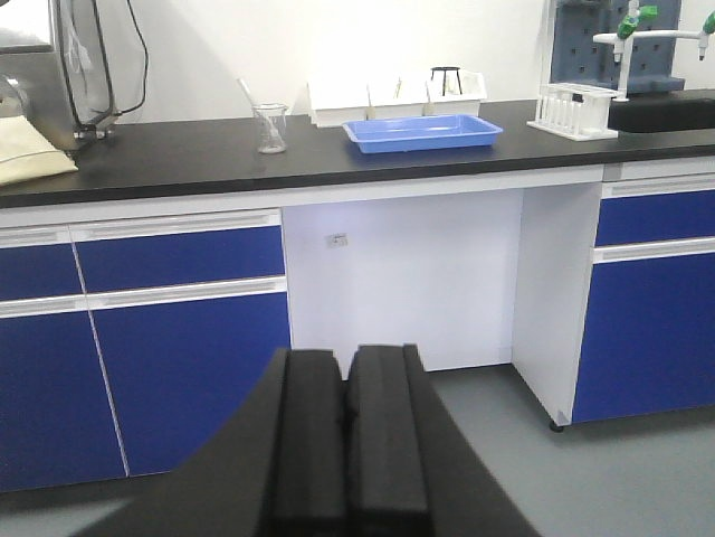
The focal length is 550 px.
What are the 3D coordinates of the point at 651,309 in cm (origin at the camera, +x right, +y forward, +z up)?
(68.5, 124.9, -14.2)

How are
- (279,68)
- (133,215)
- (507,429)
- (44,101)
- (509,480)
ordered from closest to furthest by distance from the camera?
(133,215) < (44,101) < (509,480) < (507,429) < (279,68)

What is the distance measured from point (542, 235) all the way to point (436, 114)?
421mm

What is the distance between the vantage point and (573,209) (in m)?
1.241

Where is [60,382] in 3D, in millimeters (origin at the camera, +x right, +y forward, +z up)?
(-576, 1125, -275)

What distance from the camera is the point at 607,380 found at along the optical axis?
131.3 cm

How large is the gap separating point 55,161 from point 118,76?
629mm

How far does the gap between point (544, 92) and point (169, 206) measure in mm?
928

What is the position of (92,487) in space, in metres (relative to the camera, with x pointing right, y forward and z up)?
(-0.596, 1.309, -0.567)

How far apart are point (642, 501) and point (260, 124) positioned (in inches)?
46.24

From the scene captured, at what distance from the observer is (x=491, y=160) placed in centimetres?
106.0

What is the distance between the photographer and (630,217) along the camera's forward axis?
3.810 ft

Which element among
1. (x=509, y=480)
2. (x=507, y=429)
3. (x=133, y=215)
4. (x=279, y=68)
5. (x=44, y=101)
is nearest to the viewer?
(x=133, y=215)

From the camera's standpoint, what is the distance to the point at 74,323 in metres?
1.089

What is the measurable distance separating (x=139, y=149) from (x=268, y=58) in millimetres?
536

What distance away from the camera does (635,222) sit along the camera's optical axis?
1.166m

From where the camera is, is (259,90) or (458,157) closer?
(458,157)

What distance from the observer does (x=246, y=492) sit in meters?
0.069

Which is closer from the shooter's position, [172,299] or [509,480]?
[172,299]

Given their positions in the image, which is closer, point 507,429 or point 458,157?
point 458,157

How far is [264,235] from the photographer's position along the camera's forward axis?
1.081 metres

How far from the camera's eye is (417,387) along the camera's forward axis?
9.8cm

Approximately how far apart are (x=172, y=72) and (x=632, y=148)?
4.051 feet
